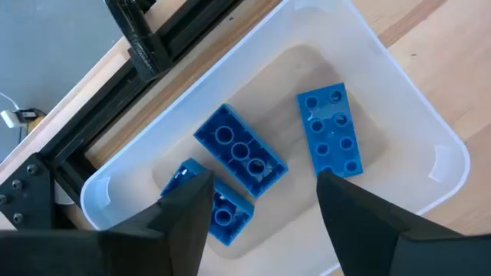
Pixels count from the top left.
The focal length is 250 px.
Next: overall length of the small blue plastic brick seen at [229, 139]. (in inches)

2.5

Check whether the small blue plastic brick seen at [229, 139] measures more than 0.78 in from side to side. Return a boolean.

true

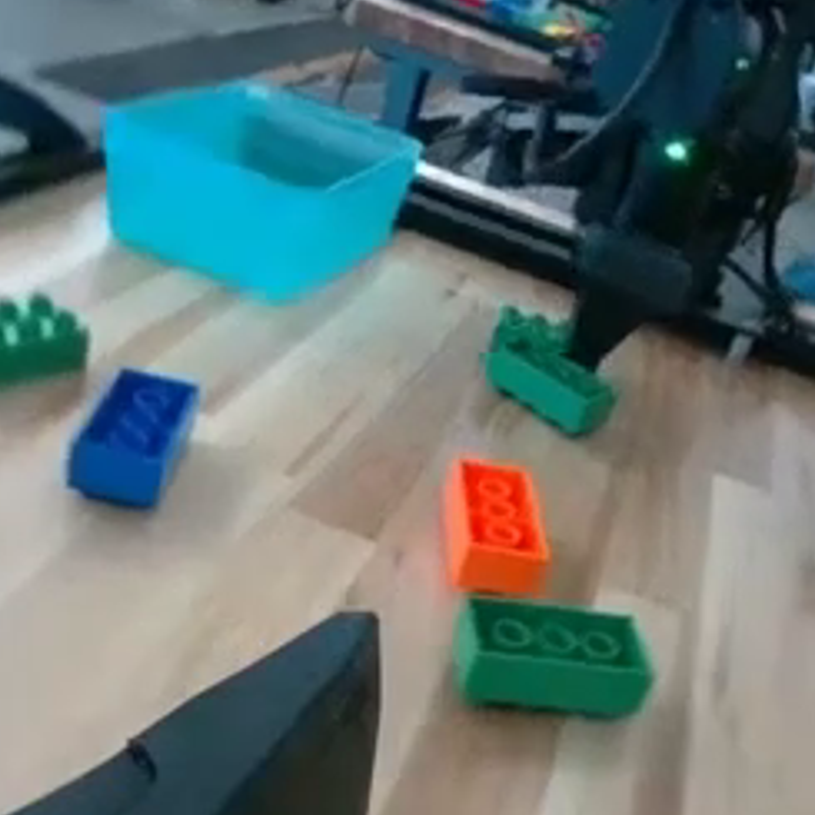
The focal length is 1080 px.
Next: overall length of the green block seen at [550, 656]. (in inches)

2.7

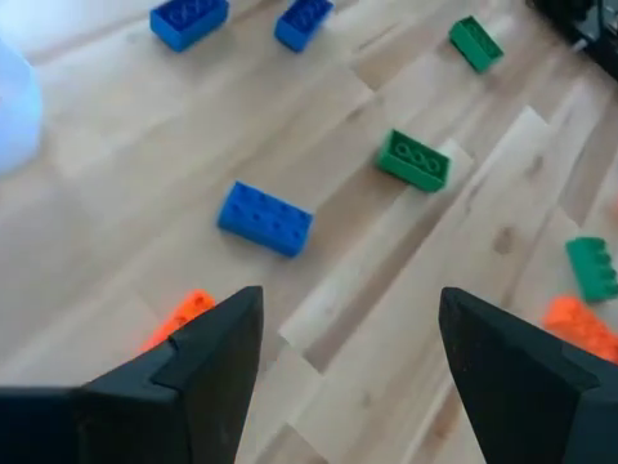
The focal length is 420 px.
Next: overall length of the blue block seen at [262, 218]. (in inches)

2.5

